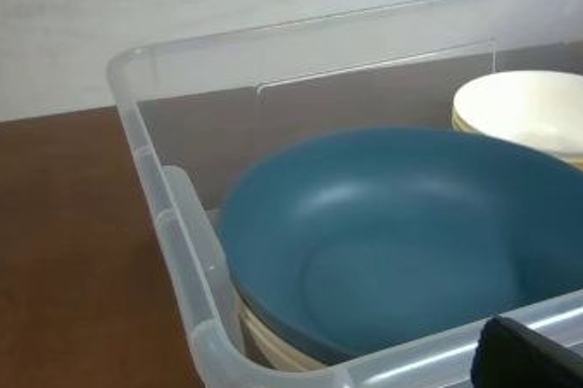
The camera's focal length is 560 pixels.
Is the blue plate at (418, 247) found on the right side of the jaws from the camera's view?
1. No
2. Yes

2. Yes

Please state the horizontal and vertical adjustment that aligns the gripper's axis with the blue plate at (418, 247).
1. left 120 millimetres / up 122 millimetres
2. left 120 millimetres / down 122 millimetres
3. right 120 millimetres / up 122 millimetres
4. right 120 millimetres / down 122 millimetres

4. right 120 millimetres / down 122 millimetres

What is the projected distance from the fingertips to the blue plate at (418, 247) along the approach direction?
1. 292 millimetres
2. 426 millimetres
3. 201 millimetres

3. 201 millimetres

